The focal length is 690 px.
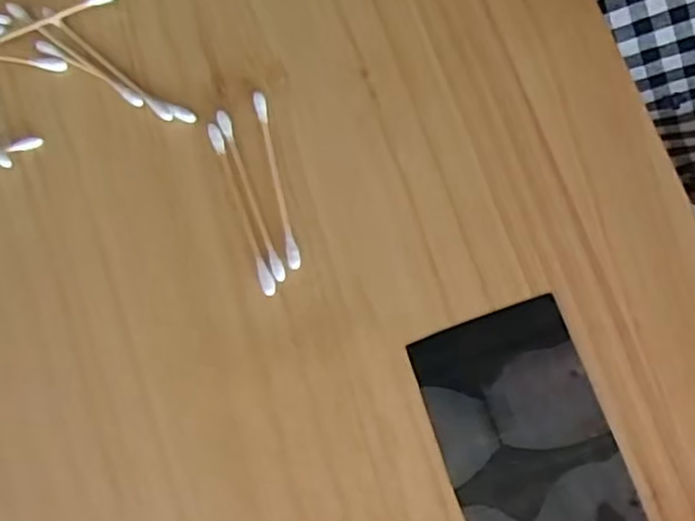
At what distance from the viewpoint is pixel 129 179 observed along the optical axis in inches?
10.81

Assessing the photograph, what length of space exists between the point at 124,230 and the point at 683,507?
0.231m

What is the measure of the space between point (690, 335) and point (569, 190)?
71 millimetres

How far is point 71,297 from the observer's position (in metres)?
0.269

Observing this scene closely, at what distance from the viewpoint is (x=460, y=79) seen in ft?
0.907

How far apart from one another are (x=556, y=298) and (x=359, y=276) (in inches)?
2.98

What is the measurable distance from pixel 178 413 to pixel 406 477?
8.7 centimetres

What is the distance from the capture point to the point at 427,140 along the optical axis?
0.272 metres

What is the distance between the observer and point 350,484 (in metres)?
0.253

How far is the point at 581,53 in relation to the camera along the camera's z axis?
0.274 metres

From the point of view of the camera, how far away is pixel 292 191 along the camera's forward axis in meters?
0.271

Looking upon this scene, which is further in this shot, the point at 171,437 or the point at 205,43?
the point at 205,43

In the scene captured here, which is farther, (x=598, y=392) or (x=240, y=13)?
(x=240, y=13)

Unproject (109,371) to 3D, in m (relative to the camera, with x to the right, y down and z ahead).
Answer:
(-0.089, 0.042, 0.265)

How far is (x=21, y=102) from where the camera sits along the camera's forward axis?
0.932 feet

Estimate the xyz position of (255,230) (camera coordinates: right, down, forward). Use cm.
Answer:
(-3.5, -1.2, 26.9)

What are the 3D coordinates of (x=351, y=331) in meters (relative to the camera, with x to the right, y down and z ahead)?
(0.001, 0.027, 0.262)

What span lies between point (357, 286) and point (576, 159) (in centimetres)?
9.9

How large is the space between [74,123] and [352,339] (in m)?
0.140

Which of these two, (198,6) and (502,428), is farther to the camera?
(198,6)

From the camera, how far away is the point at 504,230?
26.6cm
